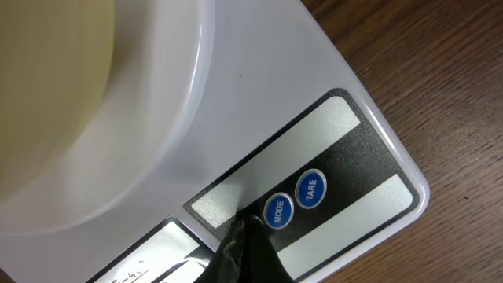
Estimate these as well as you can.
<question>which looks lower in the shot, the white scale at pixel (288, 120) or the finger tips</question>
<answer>The finger tips</answer>
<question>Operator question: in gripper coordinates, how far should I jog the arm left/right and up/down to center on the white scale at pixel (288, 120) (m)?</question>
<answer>Right: 0.013 meters / up: 0.041 meters</answer>
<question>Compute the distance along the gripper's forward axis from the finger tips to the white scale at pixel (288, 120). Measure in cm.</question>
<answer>About 0.8 centimeters</answer>
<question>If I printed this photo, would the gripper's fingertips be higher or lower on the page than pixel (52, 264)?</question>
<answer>Higher</answer>
